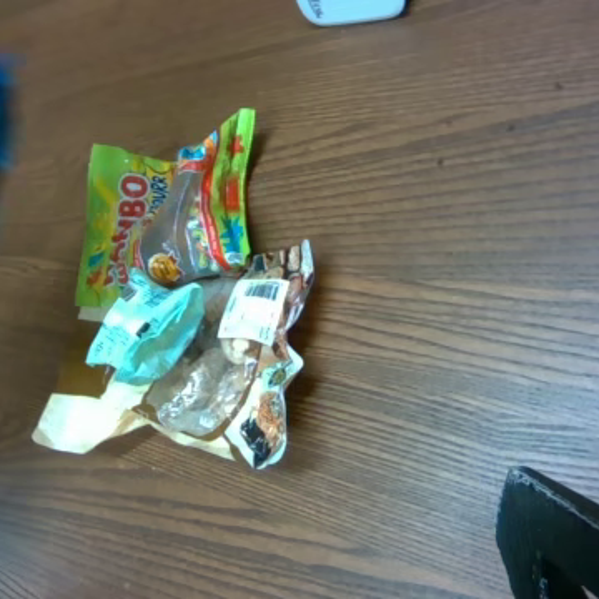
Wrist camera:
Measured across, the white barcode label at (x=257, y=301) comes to 3.7 cm.
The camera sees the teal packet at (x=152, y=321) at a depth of 33.6 cm.
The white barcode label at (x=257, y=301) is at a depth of 36.2 cm.
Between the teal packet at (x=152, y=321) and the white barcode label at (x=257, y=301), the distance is 7.2 cm.
